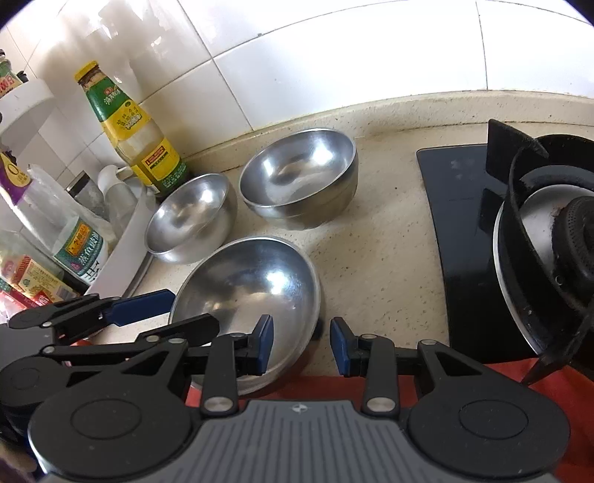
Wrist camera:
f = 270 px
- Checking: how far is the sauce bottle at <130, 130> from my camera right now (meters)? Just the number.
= 0.282
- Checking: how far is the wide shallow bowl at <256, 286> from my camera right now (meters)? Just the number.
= 0.199
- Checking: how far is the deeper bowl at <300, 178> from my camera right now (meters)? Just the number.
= 0.266
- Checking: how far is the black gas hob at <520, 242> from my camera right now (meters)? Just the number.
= 0.122
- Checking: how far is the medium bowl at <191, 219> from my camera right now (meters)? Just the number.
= 0.299
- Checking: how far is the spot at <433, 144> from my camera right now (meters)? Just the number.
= 0.272
